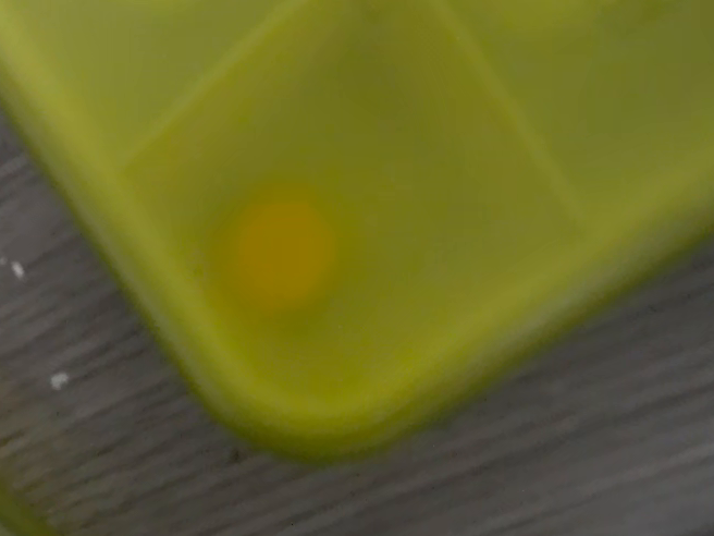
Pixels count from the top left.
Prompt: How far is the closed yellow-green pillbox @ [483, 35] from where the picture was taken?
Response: The camera is separated from the closed yellow-green pillbox @ [483, 35] by 8.2 cm.

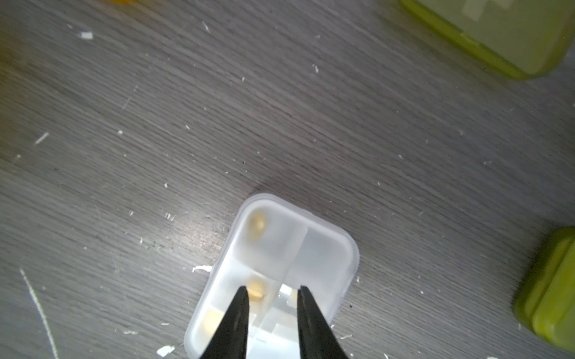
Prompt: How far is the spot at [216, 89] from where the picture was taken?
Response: The camera is separated from the spot at [216, 89] by 11.0 cm.

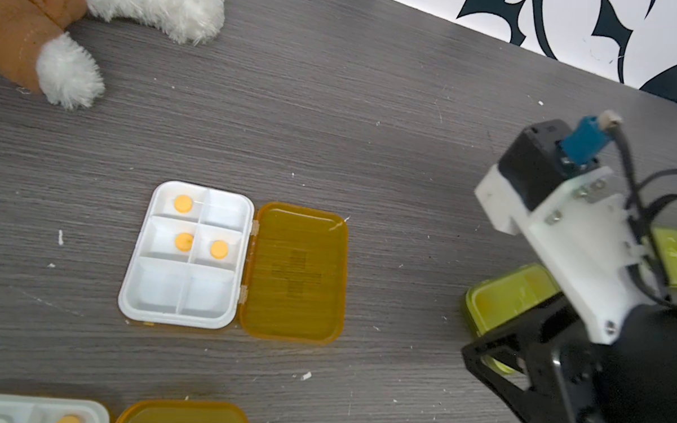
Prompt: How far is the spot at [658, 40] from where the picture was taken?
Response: The camera is separated from the spot at [658, 40] by 61.3 cm.

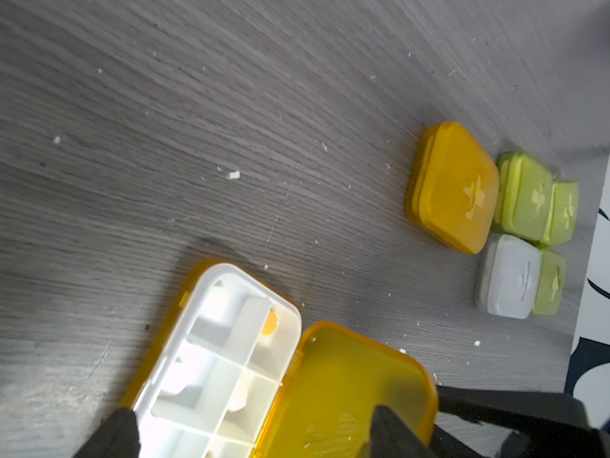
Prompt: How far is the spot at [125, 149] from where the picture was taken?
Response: The camera is separated from the spot at [125, 149] by 12.3 cm.

